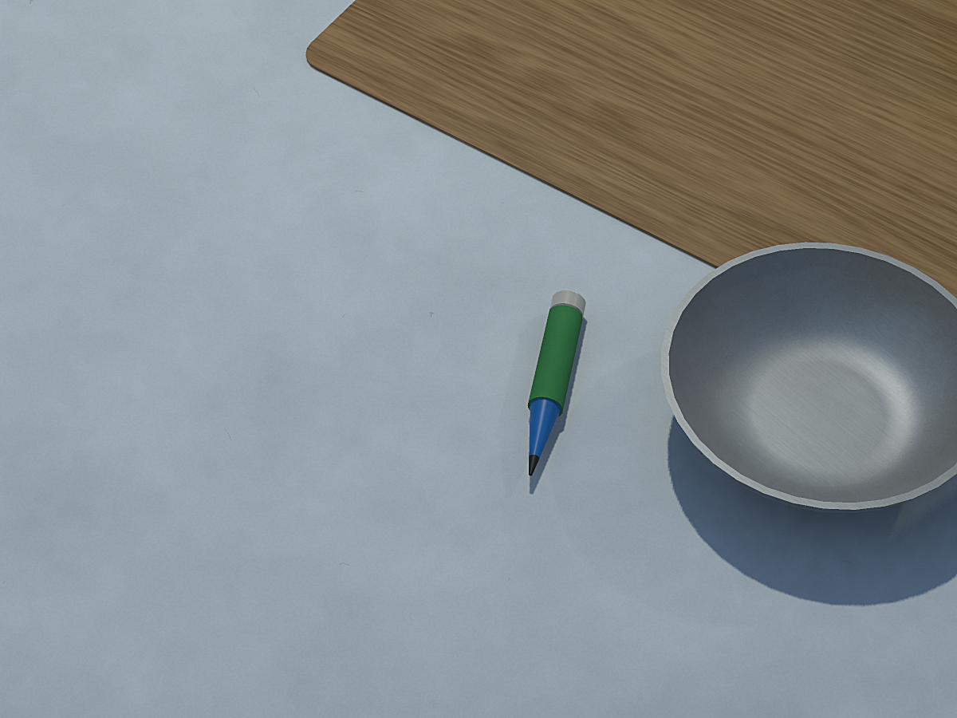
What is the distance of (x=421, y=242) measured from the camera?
0.869 metres

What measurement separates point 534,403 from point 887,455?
0.449 ft

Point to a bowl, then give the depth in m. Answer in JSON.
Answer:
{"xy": [818, 376], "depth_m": 0.819}

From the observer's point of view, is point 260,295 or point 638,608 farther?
point 260,295

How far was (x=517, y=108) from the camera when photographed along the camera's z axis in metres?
0.915

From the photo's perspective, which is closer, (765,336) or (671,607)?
(671,607)

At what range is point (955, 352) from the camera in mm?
803

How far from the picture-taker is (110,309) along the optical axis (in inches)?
33.34

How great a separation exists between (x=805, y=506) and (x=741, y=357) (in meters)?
0.090

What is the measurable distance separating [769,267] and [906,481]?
0.105 metres

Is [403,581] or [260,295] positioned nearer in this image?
[403,581]

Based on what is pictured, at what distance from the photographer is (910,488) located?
768 millimetres

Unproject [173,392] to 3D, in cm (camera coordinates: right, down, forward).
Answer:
(-12.1, 1.3, 82.1)

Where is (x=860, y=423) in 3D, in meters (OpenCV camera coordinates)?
(0.149, 0.025, 0.805)

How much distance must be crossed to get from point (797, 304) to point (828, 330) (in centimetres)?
1.6

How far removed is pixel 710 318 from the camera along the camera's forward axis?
81.5 centimetres

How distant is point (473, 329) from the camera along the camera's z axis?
0.841 metres

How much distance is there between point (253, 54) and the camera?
0.938 m
